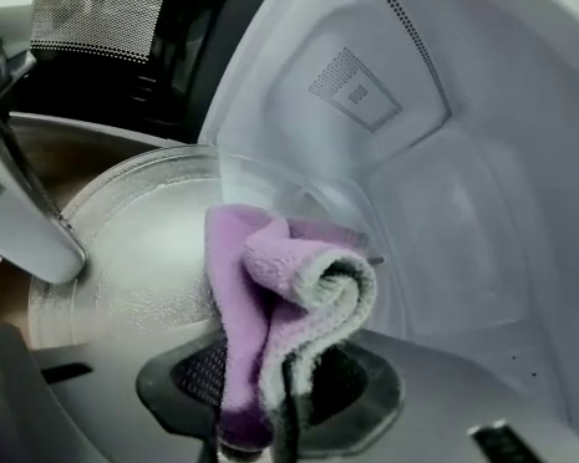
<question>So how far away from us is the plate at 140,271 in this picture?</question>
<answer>10.5 cm</answer>
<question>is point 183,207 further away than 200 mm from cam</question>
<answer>No</answer>
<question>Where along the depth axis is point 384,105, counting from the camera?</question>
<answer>19.5 cm</answer>
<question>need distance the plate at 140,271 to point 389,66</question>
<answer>27.7 cm</answer>
